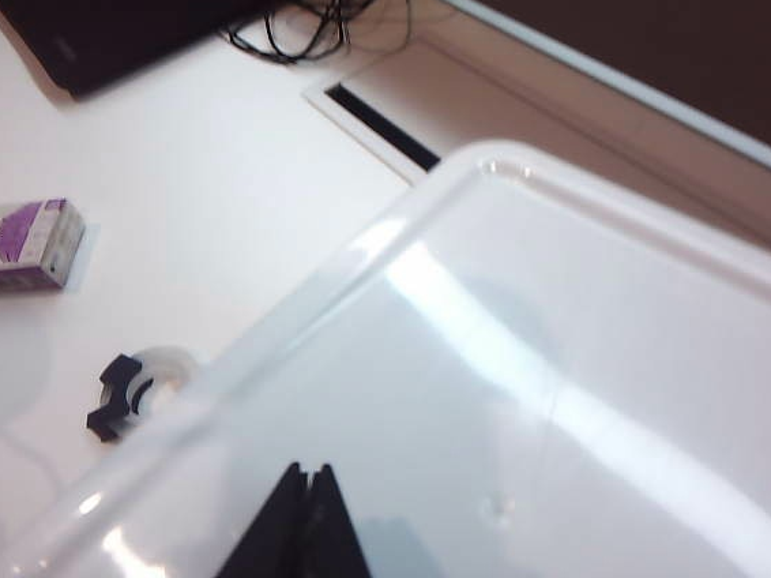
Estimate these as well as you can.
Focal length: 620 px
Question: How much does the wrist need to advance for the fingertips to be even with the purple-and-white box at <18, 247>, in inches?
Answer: 9.4 inches

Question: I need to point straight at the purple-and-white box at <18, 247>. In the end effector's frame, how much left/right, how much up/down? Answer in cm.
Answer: 19.8 centimeters to the left / 10.4 centimeters down

